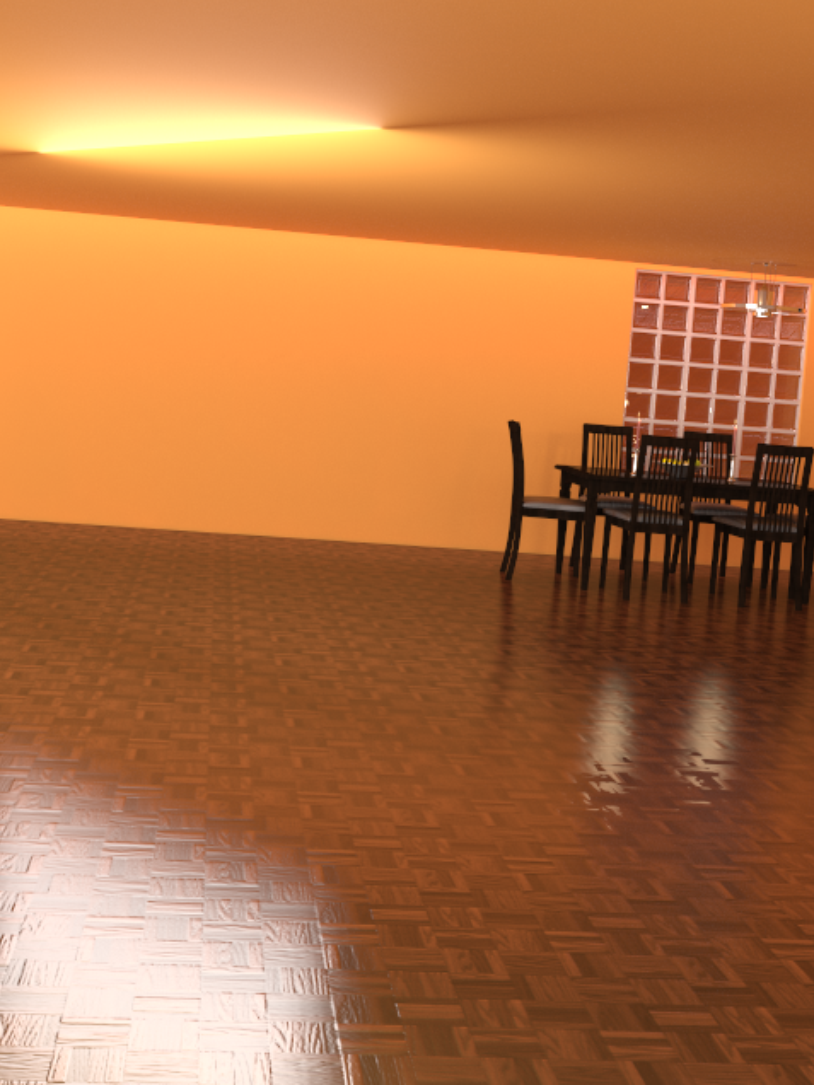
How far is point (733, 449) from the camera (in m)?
7.86
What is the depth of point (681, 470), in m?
7.82
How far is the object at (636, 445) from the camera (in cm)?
773.4
